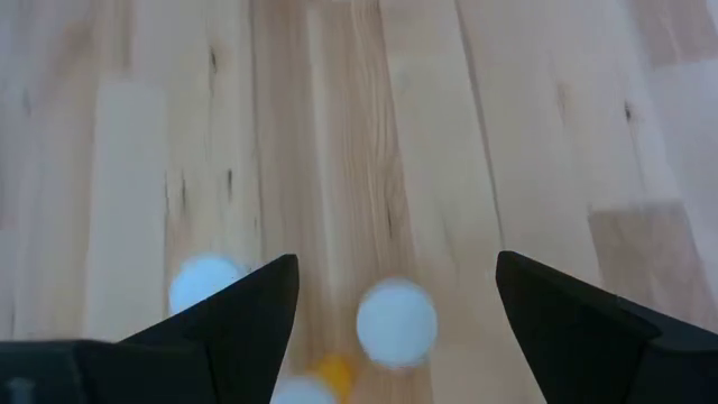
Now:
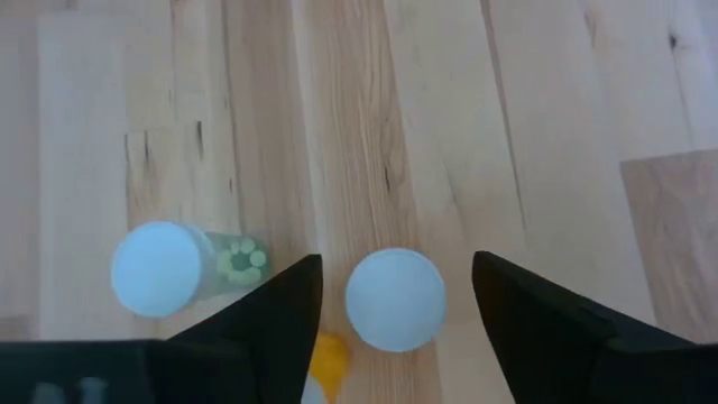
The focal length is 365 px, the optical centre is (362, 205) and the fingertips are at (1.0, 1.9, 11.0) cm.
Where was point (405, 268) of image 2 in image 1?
[404, 296]
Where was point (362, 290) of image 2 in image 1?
[369, 314]
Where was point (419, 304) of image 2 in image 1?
[415, 325]
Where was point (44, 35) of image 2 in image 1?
[102, 101]
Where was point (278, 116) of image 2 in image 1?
[298, 166]
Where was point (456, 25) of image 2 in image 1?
[448, 91]
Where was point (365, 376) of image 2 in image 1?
[368, 393]
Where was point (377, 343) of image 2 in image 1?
[382, 356]
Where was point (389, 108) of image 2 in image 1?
[393, 161]
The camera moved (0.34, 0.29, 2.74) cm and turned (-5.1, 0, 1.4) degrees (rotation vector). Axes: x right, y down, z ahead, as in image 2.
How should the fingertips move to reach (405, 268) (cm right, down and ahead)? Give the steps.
Same point in image 1: (404, 296)
Lens distortion: small
With the camera's turn undone = (404, 296) rotated by (5.1, 0, -1.4) degrees = (405, 261)
Disparity in y = 261 − 268 = -7 px, too small to triangulate
Estimated depth ≈ 9.4 cm
Right of the camera = (x − centre x) × depth ÷ focal length = (405 − 362) × 9.4 ÷ 365 = 1.1 cm
Down from the camera = (y − centre y) × depth ÷ focal length = (268 − 205) × 9.4 ÷ 365 = 1.6 cm
From the fingertips = (right, down, depth) − fingertips = (1.1, 1.6, 9.4) − (1.0, 1.9, 11.0) = (0.1, -0.3, -1.6) cm
Between the fingers? yes
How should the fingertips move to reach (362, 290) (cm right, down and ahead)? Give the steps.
Same point in image 1: (369, 314)
Lens distortion: small, but the shift is too small to rely on once the turn is undone
Estimated depth ≈ 9.3 cm
Right of the camera = (x − centre x) × depth ÷ focal length = (362 − 362) × 9.3 ÷ 365 = 0.0 cm
Down from the camera = (y − centre y) × depth ÷ focal length = (290 − 205) × 9.3 ÷ 365 = 2.2 cm
From the fingertips = (right, down, depth) − fingertips = (0.0, 2.2, 9.3) − (1.0, 1.9, 11.0) = (-1.0, 0.3, -1.7) cm
Between the fingers? yes
